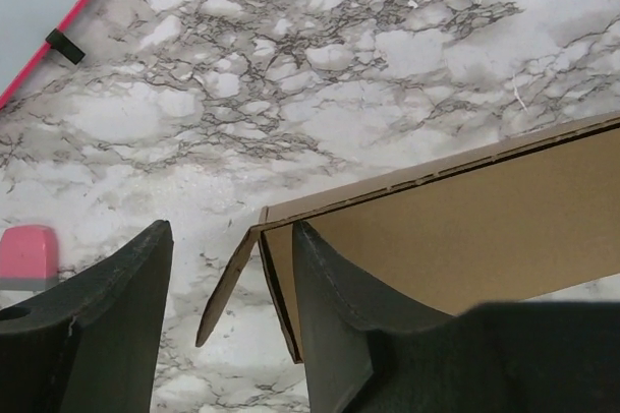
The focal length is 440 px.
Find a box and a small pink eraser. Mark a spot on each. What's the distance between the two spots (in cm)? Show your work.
Box: pixel (538, 214), depth ≈ 18.5 cm
Small pink eraser: pixel (27, 259), depth ≈ 35.8 cm
Gap across the image ≈ 30.9 cm
Depth gap = 35.8 - 18.5 = 17.3 cm
Straight-line distance = √(gap across the image² + depth gap²) = √(30.9² + 17.3²) = 35.4 cm
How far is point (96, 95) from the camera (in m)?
0.381
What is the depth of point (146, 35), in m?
0.380
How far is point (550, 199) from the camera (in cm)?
18.5
